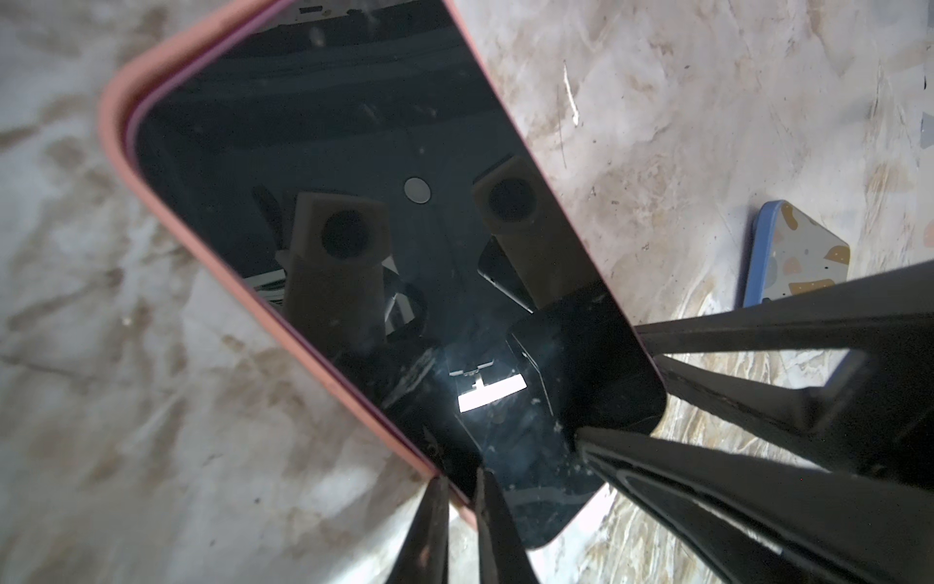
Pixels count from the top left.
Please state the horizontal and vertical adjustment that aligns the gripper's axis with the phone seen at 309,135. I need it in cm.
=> 3.1 left, then 8.7 up
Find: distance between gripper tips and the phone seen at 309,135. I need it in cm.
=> 9.4
